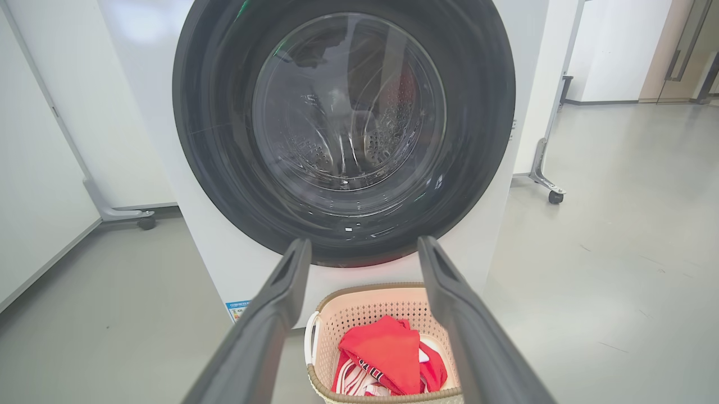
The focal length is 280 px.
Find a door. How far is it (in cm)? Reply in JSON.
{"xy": [213, 139], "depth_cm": 36.7}
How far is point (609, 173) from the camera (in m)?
1.311
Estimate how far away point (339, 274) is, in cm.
53.7
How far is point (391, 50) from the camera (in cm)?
37.9
